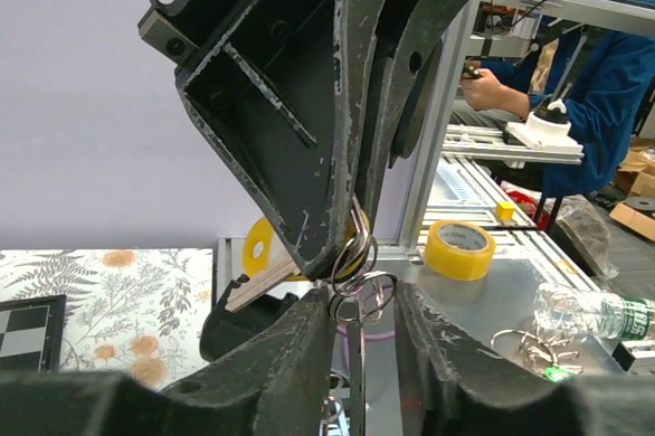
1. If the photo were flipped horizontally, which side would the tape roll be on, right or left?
left
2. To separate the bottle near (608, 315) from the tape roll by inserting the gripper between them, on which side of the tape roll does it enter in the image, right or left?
right
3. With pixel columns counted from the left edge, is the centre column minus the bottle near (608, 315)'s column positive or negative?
negative
